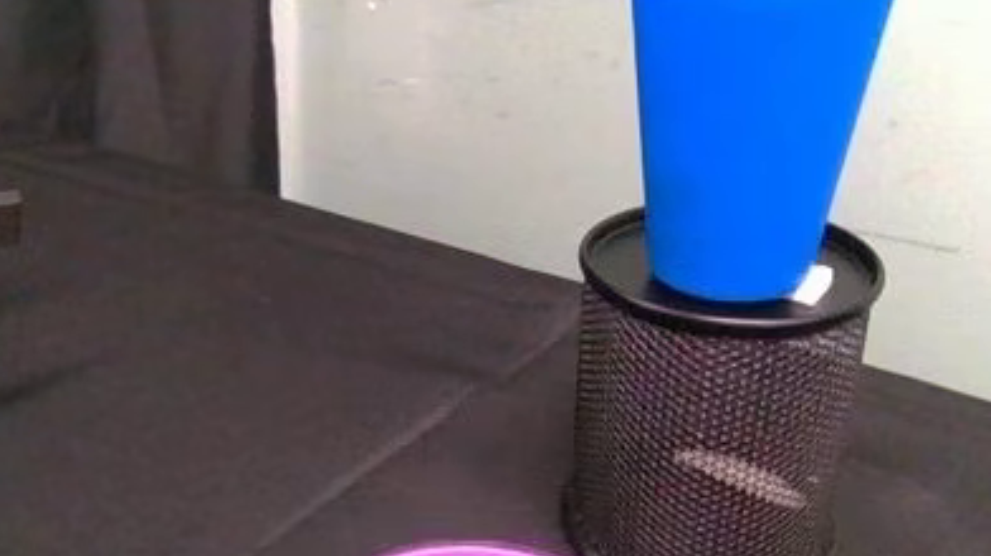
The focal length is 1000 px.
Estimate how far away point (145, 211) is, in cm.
62.0
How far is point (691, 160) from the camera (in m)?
0.24
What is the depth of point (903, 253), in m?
0.70
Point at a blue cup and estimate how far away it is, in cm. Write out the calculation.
Position in the image: (757, 31)
Edge pixels: (640, 121), (855, 121)
Span in the image = 855 − 640 = 215 px
Real span ≈ 5.1 cm
Distance = focal length × real span / span in the image = 1000 × 5.1 / 215 = 23.7 cm
